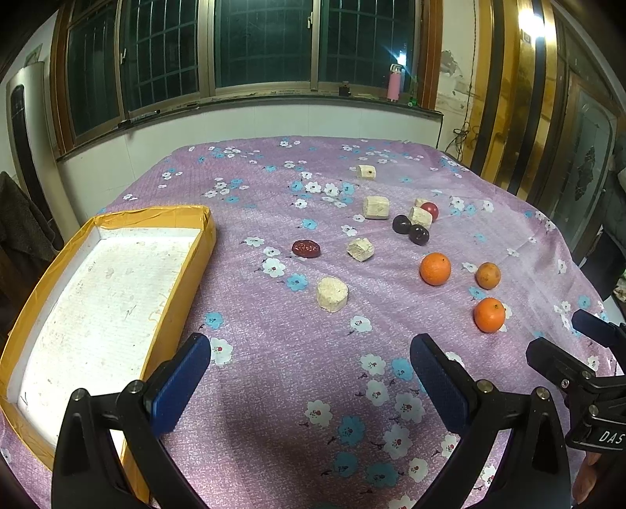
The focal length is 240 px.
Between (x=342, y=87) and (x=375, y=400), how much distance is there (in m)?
1.279

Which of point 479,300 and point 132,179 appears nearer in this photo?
point 479,300

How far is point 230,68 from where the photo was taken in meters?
0.943

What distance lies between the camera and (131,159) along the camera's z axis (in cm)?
109.1

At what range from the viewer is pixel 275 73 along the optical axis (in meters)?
0.994

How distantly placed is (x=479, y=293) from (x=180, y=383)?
0.257 metres

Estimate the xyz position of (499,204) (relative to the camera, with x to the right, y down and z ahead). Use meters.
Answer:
(0.367, -0.117, 0.351)

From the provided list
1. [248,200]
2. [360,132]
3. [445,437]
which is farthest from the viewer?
[360,132]

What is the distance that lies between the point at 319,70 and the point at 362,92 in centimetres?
26.4

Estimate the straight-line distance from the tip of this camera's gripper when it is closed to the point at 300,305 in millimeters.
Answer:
48

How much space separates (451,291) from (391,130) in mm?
1229

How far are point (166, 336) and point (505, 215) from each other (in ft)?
1.547

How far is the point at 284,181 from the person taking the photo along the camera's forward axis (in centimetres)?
31.9

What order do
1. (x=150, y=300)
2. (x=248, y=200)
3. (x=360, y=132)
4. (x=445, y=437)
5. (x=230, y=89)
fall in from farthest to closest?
(x=360, y=132)
(x=230, y=89)
(x=248, y=200)
(x=150, y=300)
(x=445, y=437)

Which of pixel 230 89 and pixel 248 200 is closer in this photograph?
pixel 248 200

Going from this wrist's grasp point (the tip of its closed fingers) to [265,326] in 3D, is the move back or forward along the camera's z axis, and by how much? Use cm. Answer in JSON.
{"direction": "forward", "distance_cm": 3.1}

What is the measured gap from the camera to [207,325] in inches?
6.14

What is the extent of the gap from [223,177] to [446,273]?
1.031 ft

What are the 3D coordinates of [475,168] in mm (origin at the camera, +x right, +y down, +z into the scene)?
(989, -571, 1112)

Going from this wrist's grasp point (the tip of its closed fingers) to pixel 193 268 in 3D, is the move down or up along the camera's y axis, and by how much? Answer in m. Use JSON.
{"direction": "up", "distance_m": 0.032}

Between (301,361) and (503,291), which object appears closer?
(301,361)

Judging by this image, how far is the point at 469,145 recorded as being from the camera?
109.7 cm

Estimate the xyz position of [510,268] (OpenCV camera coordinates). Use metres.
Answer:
(0.262, 0.004, 0.236)

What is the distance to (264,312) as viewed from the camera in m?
0.170

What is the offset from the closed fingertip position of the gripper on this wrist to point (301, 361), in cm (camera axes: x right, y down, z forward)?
(-0.5, 2.7, 1.5)

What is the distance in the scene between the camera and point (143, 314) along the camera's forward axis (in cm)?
15.1

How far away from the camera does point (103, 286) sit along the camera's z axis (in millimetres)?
161
